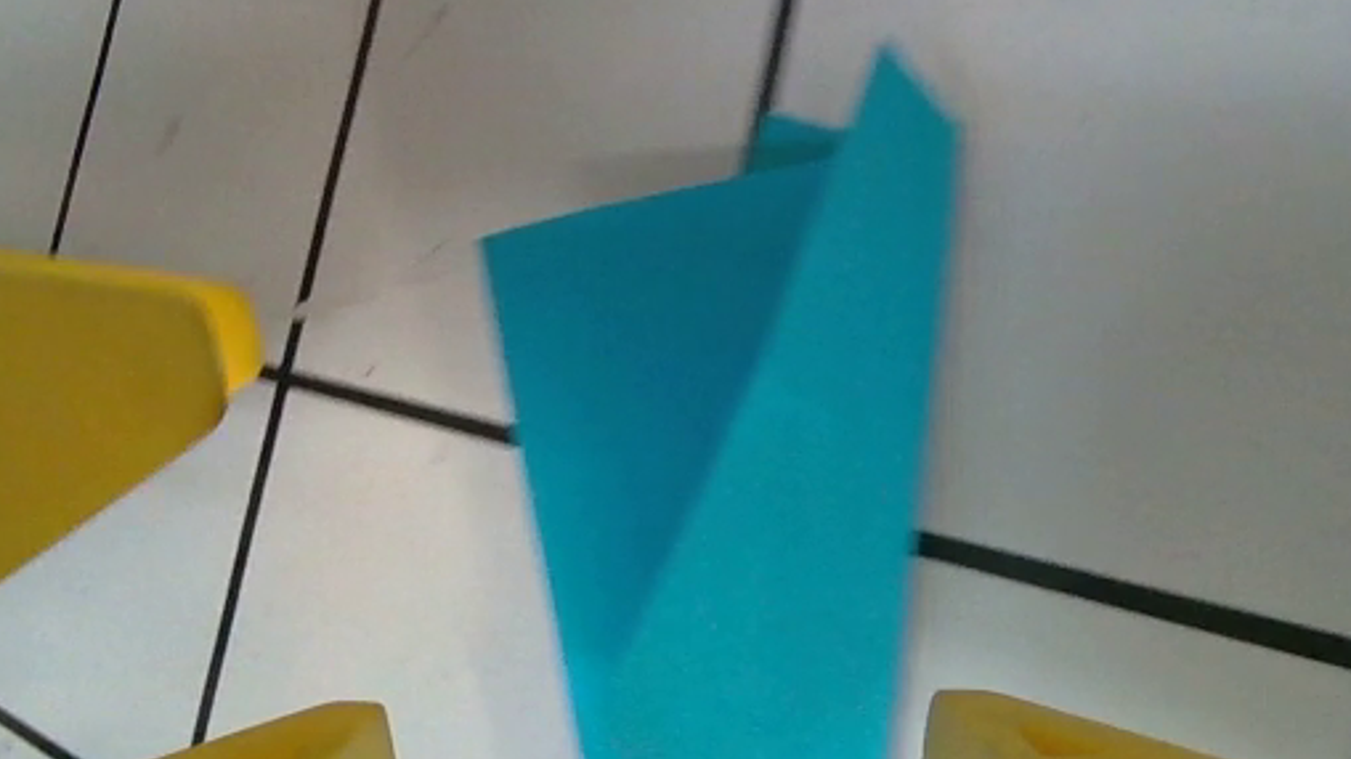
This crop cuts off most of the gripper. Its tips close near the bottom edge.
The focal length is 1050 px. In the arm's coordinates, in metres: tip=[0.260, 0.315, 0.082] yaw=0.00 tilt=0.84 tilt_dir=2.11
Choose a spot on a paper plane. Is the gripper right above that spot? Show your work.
Paper plane: at (752, 598)
Where the gripper would land: (858, 705)
Error right in the image ≈ -0.007 m
Error up in the image ≈ 0.014 m
Image right, in the arm's axes = (cos(yaw), sin(yaw)) = (cos(0.00), sin(0.00)) = (1.000, 0.000)
Image up, in the arm's axes = (-sin(yaw), cos(yaw)) = (0.000, 1.000)
Move = error right · image right + error up · image up = -0.007 · (1.000, 0.000) + 0.014 · (0.000, 1.000) = (-0.007, 0.014) m
Goal = tip + move = (0.260, 0.315) + (-0.007, 0.014) = (0.253, 0.329) m
Distance to move = √((-0.007)² + 0.014²) = 0.016 m
Lined up (within 0.02 m)? 0.016 < 0.02, so yes
